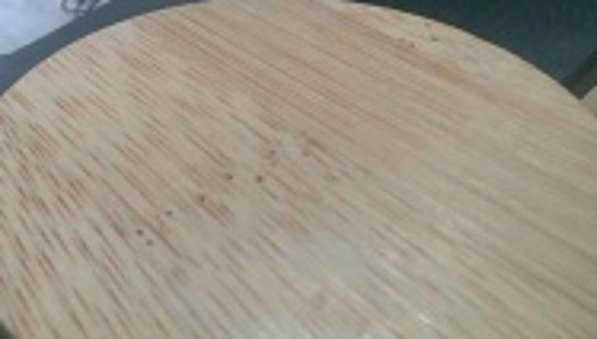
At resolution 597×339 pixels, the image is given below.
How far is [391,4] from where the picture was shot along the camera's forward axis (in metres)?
0.28

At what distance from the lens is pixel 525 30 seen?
25.6 cm

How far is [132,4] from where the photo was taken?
0.32 metres

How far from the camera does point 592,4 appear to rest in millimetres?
261

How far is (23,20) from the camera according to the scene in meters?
2.25

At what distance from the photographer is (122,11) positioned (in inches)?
12.25

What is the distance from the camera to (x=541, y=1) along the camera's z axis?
0.27 m

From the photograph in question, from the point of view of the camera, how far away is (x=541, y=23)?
256 mm
